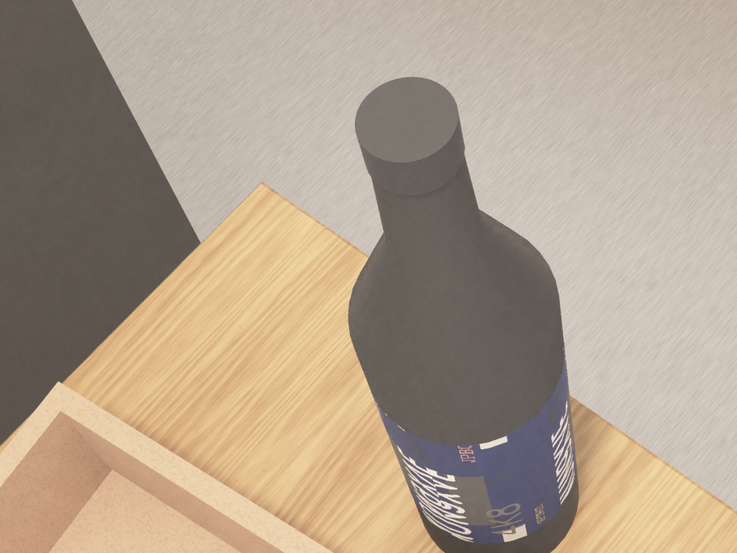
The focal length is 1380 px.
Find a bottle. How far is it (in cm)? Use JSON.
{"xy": [460, 338], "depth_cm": 45.8}
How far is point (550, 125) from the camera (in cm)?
189.7
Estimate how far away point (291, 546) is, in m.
0.578
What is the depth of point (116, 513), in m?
0.678
